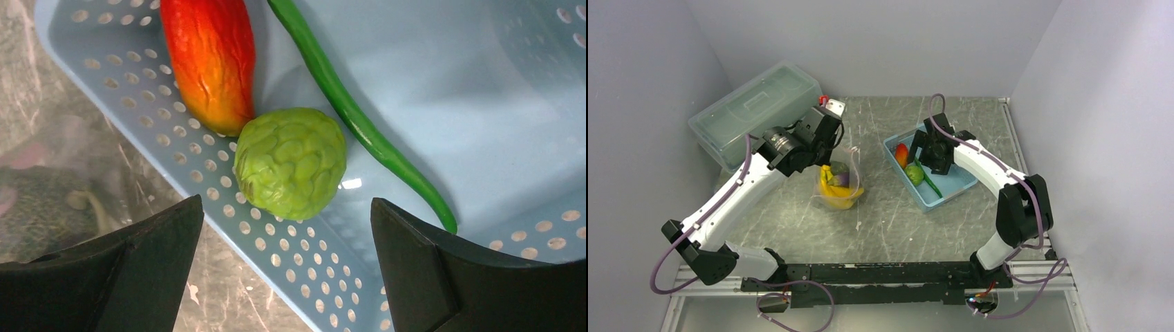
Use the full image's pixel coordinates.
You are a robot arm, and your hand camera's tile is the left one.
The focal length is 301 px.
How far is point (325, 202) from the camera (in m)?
0.19
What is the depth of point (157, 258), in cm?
10.0
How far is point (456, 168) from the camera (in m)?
0.21
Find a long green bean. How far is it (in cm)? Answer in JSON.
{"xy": [362, 131], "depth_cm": 20.0}
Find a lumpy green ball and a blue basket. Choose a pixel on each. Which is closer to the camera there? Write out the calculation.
Lumpy green ball: pixel (290, 163), depth ≈ 16.6 cm
Blue basket: pixel (276, 256), depth ≈ 20.0 cm
Compare the depths: 16.6 < 20.0
Closer to the camera: lumpy green ball
